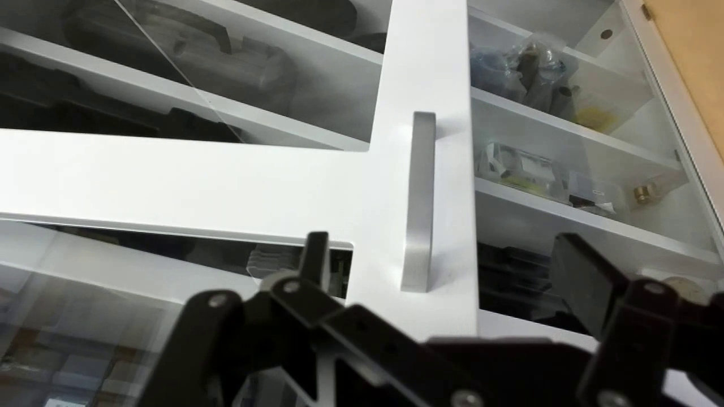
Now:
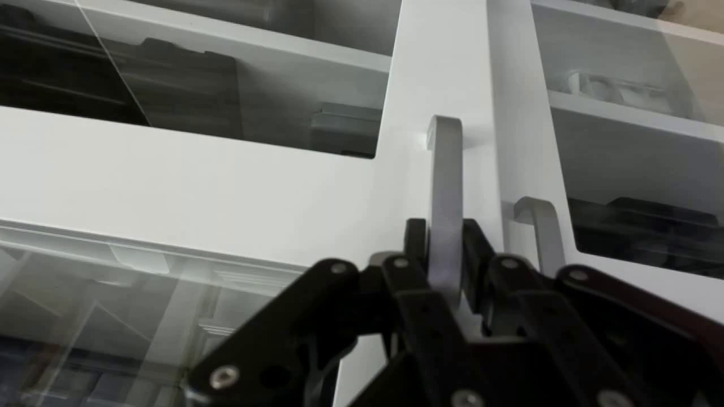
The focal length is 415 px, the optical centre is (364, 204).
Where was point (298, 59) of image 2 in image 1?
[291, 136]
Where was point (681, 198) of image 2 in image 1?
[549, 249]
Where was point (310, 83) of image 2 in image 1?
hidden
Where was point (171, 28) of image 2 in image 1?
[194, 104]
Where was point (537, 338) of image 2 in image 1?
on the gripper
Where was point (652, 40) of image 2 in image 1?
[545, 128]
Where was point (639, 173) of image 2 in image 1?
[522, 232]
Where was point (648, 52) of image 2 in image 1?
[543, 136]
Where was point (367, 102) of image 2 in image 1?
hidden
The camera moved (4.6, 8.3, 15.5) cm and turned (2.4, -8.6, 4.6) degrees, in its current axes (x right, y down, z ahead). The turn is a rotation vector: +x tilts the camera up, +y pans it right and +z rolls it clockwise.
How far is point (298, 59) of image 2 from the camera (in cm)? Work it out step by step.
Match in image 1: (291, 136)
Lens distortion: small
Corrected for the turn = (291, 136) rotated by (-2.4, 8.6, -4.6) degrees = (350, 158)
Disparity in y = 158 - 59 = 99 px
Pixels from centre = 158 - 204 = -46 px
Depth = (focal length × move down - pixels from centre × move ahead) / disparity = (415 × 8.3 - (-46) × 15.5) / 99 = (3444.5 - (-713)) / 99 = 4157.5 / 99 = 42.0 cm
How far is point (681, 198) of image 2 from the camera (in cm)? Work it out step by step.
Match in image 1: (549, 249)
Lens distortion: small
Corrected for the turn = (549, 249) rotated by (-2.4, 8.6, -4.6) degrees = (635, 252)
Disparity in y = 252 - 198 = 54 px
Pixels from centre = 252 - 204 = 48 px
Depth = (focal length × move down - pixels from centre × move ahead) / disparity = (415 × 8.3 - 48 × 15.5) / 54 = (3444.5 - 744) / 54 = 2700.5 / 54 = 50.0 cm
